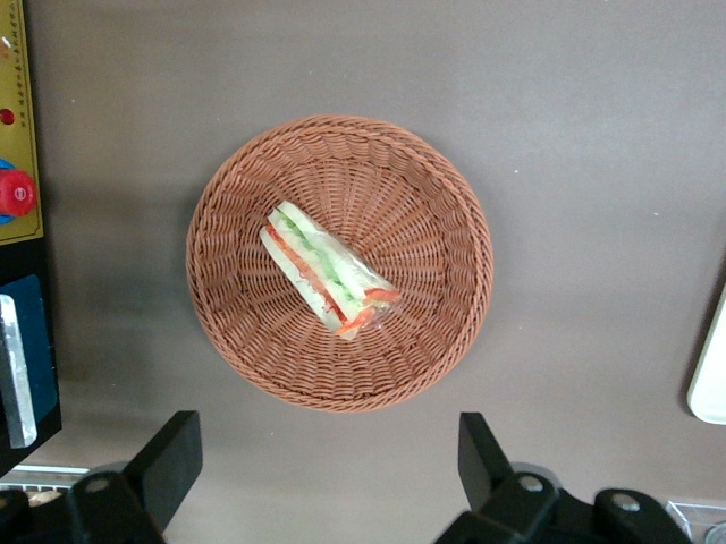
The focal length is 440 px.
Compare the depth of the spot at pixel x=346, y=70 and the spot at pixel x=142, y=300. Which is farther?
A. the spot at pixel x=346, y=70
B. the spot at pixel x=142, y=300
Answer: B
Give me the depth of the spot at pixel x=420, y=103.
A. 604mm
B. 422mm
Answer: B
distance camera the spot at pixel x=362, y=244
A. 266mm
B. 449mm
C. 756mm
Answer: B
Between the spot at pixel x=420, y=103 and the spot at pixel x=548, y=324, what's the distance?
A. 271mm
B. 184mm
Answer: A
